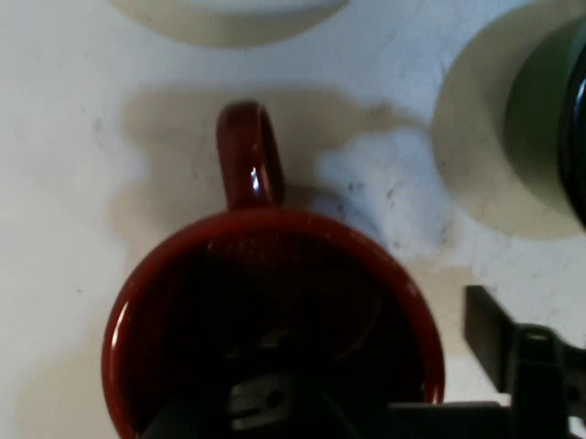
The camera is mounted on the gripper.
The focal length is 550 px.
[request] What's the camera depth reading for pixel (x=121, y=189)? A rough figure will do. Spell it out.
[reply] Twenty-four centimetres.
[request] Distance between pixel (x=144, y=79) and pixel (x=332, y=46) please
A rough figure will do. Spell it out.
[reply] Eight centimetres.
[request] Is the separation between pixel (x=408, y=222) and the camera under 10 centimetres? Yes or no?
[reply] No.
[request] Could you check which is nearer to the camera, pixel (x=101, y=334) or pixel (x=332, y=46)?
[reply] Pixel (x=332, y=46).
[request] What's the spatial distance between pixel (x=101, y=334) and pixel (x=212, y=67)? A rough figure will do. Spell it out.
[reply] Thirteen centimetres.
[request] Say the depth of pixel (x=212, y=67). A rough figure will do. Spell it out.
[reply] Twenty-three centimetres.
